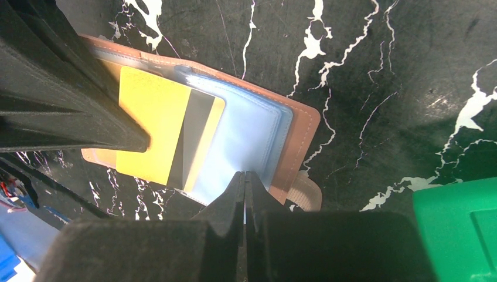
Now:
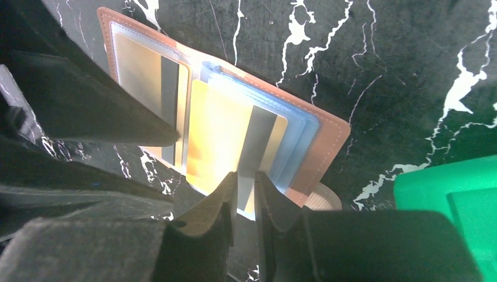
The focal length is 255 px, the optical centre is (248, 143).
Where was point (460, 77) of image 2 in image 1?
[473, 97]
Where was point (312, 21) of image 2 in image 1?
[329, 36]
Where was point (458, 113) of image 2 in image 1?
[469, 130]
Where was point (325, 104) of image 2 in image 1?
[337, 118]
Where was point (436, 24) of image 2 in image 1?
[454, 46]
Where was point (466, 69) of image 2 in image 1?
[479, 89]
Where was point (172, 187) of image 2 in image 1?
[165, 197]
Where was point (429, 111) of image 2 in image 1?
[441, 127]
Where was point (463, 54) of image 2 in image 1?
[478, 76]
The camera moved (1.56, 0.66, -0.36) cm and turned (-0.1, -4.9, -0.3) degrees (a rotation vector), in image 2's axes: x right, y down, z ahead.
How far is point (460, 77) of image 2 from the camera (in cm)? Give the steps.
Match in image 1: (473, 97)
Lens distortion: small
Corrected for the turn = (473, 97) rotated by (0.1, 4.9, 0.3) degrees = (515, 94)
Shift in x = 515 - 460 = 55 px
Pixels from centre = 515 - 248 = 267 px
Depth = (focal length * move right - pixels from centre * move ahead) / shift = (255 * 1.56 - 267 * (-0.36)) / 55 = (397.8 - (-96.12)) / 55 = 493.92 / 55 = 9.0 cm
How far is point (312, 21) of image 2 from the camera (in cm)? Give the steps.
Match in image 1: (329, 36)
Lens distortion: small
Corrected for the turn = (329, 36) rotated by (0.1, 4.9, 0.3) degrees = (354, 33)
Shift in x = 354 - 312 = 42 px
Pixels from centre = 354 - 248 = 106 px
Depth = (focal length * move right - pixels from centre * move ahead) / shift = (255 * 1.56 - 106 * (-0.36)) / 42 = (397.8 - (-38.16)) / 42 = 435.96 / 42 = 10.4 cm
